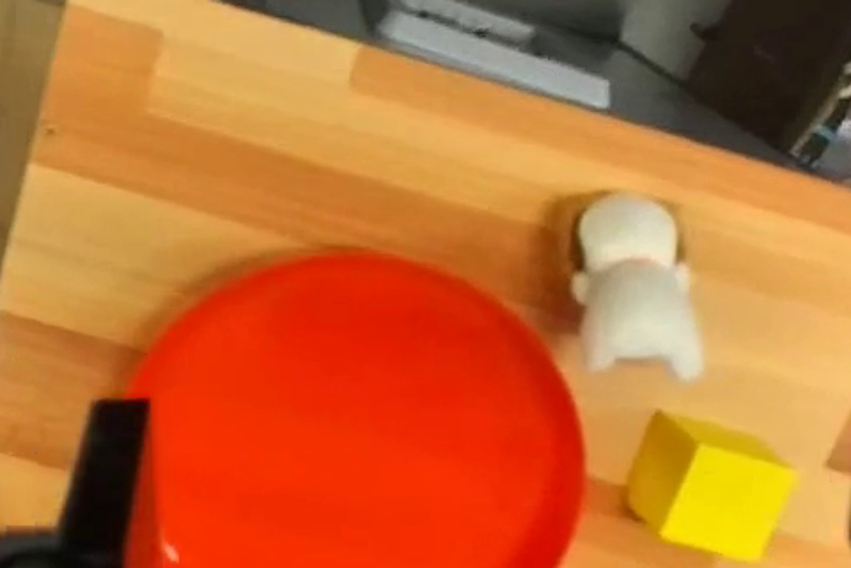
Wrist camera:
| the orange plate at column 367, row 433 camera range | 0.52 m |
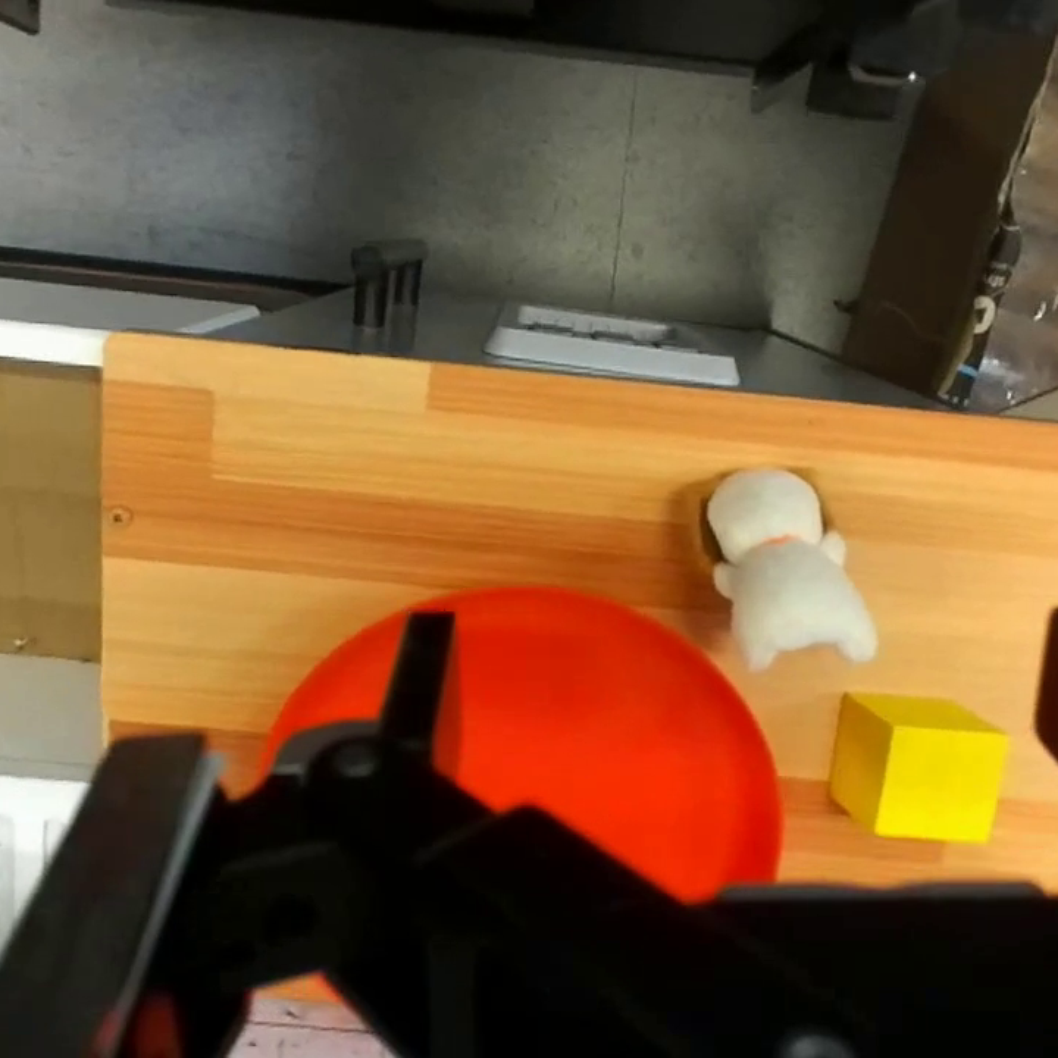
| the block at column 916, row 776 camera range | 0.37 m |
